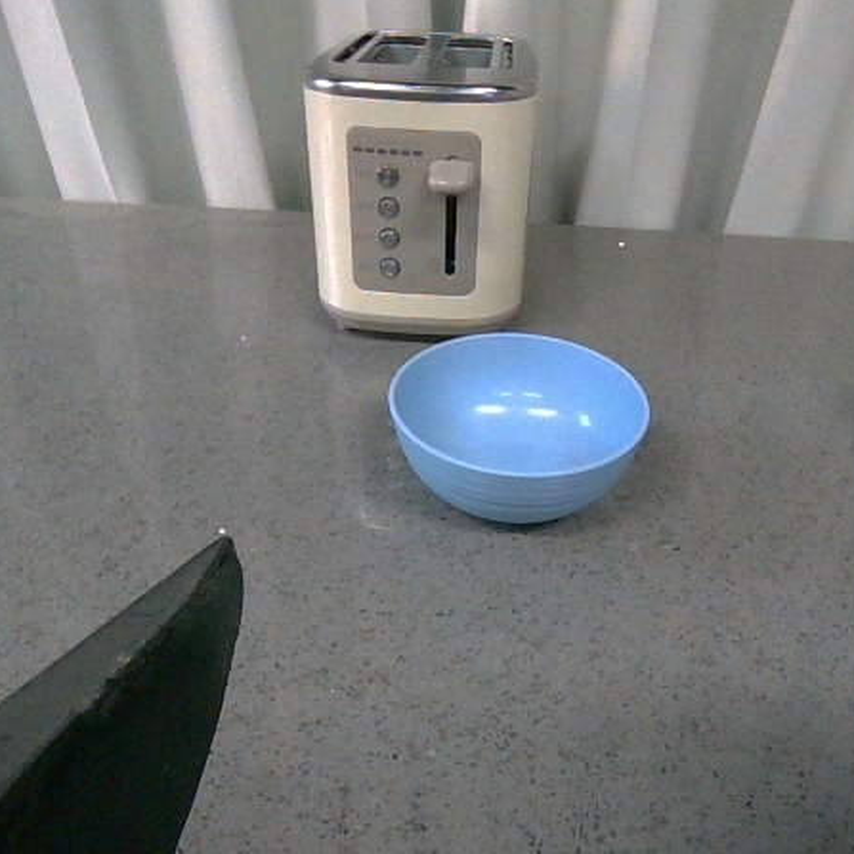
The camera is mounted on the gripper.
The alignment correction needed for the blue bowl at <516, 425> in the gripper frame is 1.3cm right and 17.0cm down.
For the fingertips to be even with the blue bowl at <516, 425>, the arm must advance 31.6cm.
